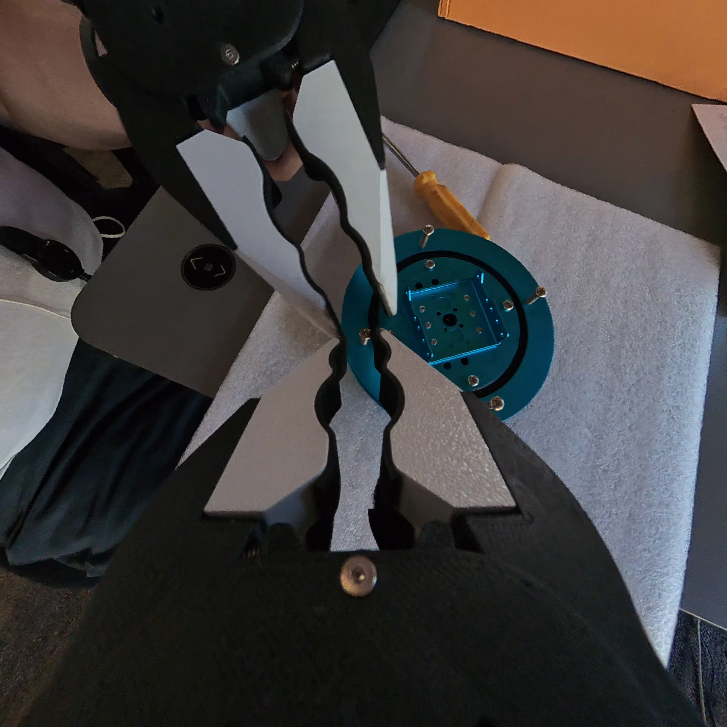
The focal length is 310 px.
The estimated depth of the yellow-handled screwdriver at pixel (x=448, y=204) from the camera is 0.202m.
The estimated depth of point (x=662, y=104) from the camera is 0.264m.
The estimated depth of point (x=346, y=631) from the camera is 0.044m.
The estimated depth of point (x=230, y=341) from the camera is 0.192m.
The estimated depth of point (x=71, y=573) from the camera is 0.354m.
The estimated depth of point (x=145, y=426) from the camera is 0.294m.
